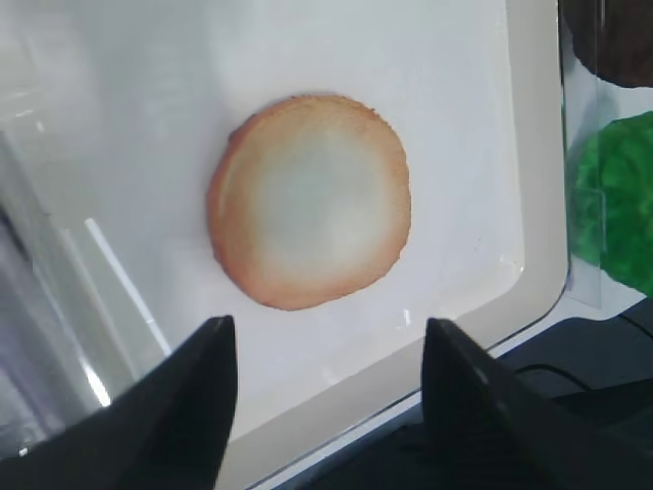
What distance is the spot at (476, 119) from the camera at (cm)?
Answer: The depth is 26.6 centimeters.
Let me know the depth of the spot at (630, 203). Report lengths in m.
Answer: That's 0.295 meters.
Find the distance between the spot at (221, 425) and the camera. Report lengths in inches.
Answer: 4.2 inches.
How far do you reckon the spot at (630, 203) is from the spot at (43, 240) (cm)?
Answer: It comes to 30.3 centimeters.
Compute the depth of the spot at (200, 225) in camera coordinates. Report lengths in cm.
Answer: Maybe 21.4 centimeters.
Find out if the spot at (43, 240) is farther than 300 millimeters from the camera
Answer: no
